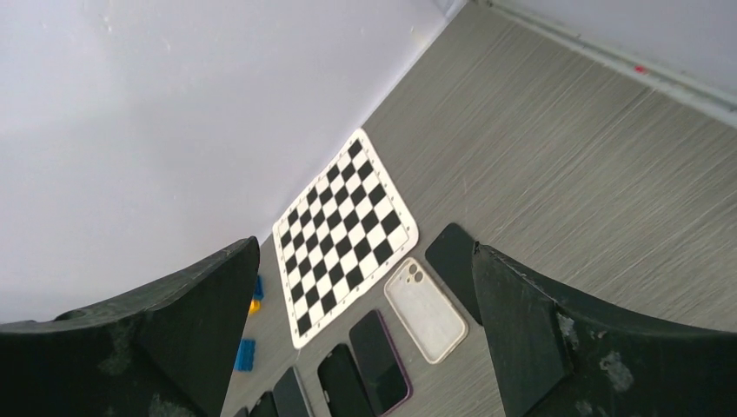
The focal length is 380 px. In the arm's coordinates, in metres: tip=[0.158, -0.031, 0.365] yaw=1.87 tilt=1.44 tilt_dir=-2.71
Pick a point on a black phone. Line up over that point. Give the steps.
Black phone: pixel (454, 258)
Going straight down, the gripper lands at: (614, 352)
Error right in the image: about -0.163 m
Error up in the image: about 0.142 m
Image right, in the arm's axes = (cos(yaw), sin(yaw)) = (cos(1.87), sin(1.87)) = (-0.295, 0.956)
Image up, in the arm's axes = (-sin(yaw), cos(yaw)) = (-0.956, -0.295)
Move = error right * image right + error up * image up = -0.163 * (-0.295, 0.956) + 0.142 * (-0.956, -0.295) = (-0.088, -0.198) m
Goal = tip + move = (0.158, -0.031) + (-0.088, -0.198) = (0.070, -0.229) m
Length of the move = sqrt((-0.088)^2 + (-0.198)^2) = 0.217 m
Already lined up (within 0.02 m)? 0.217 >= 0.02, so no
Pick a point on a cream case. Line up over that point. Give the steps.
Cream case: pixel (425, 308)
Going straight down, the gripper lands at: (614, 352)
Error right in the image: about -0.221 m
Error up in the image: about 0.081 m
Image right, in the arm's axes = (cos(yaw), sin(yaw)) = (cos(1.87), sin(1.87)) = (-0.295, 0.956)
Image up, in the arm's axes = (-sin(yaw), cos(yaw)) = (-0.956, -0.295)
Move = error right * image right + error up * image up = -0.221 * (-0.295, 0.956) + 0.081 * (-0.956, -0.295) = (-0.012, -0.235) m
Goal = tip + move = (0.158, -0.031) + (-0.012, -0.235) = (0.146, -0.266) m
Length of the move = sqrt((-0.012)^2 + (-0.235)^2) = 0.235 m
Already lined up (within 0.02 m)? 0.235 >= 0.02, so no
